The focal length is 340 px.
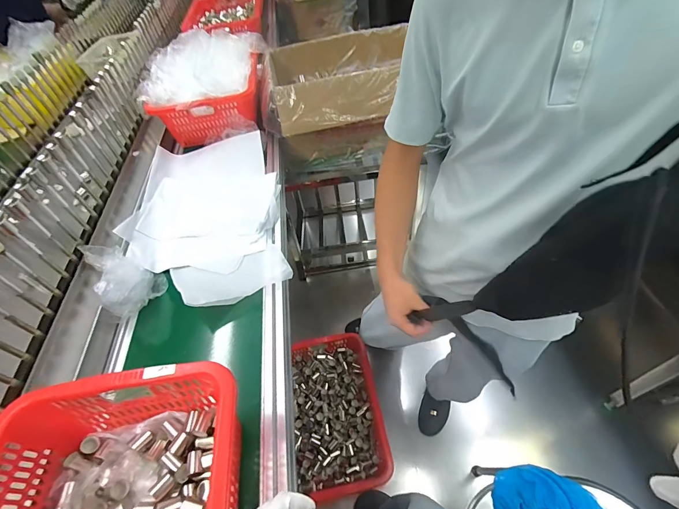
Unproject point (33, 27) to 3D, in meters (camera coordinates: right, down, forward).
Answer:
(-1.243, -0.921, 1.394)

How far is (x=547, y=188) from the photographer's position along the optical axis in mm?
482

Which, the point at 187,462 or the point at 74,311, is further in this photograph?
the point at 74,311

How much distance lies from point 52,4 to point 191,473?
251.5 centimetres

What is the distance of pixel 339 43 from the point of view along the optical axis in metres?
1.288

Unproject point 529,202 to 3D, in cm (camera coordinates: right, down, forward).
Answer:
(28.2, -7.7, 50.8)

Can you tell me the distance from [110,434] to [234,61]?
3.675 feet

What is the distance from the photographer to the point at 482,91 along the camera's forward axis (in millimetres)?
467

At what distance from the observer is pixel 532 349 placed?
2.180 feet

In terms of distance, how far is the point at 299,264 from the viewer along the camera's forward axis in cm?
175.5

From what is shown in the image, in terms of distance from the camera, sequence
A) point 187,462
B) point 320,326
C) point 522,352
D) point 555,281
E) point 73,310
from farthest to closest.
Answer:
point 320,326, point 73,310, point 522,352, point 187,462, point 555,281

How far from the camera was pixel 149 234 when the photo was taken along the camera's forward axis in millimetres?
937

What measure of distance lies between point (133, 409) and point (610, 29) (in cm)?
85.2

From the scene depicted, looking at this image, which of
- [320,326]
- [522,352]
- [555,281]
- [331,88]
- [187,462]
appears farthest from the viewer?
[320,326]

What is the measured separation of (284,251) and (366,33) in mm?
948

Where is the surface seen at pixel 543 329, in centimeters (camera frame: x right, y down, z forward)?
(36.9, 13.6, 62.1)

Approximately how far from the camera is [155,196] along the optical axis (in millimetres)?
1032

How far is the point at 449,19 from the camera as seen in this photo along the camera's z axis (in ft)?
1.486

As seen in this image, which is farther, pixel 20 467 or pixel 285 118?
pixel 285 118

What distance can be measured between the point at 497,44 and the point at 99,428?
0.881 meters

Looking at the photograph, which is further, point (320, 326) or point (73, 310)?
point (320, 326)

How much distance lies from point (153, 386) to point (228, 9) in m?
1.984

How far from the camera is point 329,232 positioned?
1.946 meters
